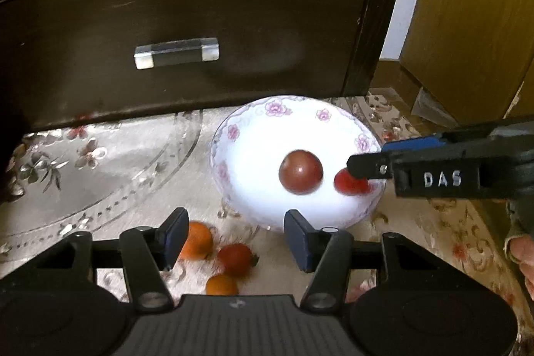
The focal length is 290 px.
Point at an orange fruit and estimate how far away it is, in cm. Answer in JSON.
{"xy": [198, 239], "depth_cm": 22.7}
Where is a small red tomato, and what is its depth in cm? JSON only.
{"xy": [236, 260], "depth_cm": 21.9}
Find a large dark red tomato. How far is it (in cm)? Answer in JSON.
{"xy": [300, 172], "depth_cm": 26.2}
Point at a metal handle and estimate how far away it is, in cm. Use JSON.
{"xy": [177, 59], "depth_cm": 29.1}
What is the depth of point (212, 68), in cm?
32.8
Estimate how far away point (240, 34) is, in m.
0.303
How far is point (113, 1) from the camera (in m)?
0.243
